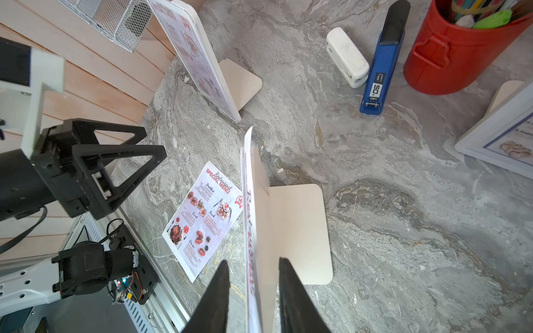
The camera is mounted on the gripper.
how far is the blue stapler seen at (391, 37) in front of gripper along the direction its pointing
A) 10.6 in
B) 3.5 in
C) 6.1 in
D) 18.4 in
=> A
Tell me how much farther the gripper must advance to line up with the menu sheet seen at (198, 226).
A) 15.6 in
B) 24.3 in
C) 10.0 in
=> C
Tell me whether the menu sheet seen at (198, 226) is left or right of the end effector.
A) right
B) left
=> B
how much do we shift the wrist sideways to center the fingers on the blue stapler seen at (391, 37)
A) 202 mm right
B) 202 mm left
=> A
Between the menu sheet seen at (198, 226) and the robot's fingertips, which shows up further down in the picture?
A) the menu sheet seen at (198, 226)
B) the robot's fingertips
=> B
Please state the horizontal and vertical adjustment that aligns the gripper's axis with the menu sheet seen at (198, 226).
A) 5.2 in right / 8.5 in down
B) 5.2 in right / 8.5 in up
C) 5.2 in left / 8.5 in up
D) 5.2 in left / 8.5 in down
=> D
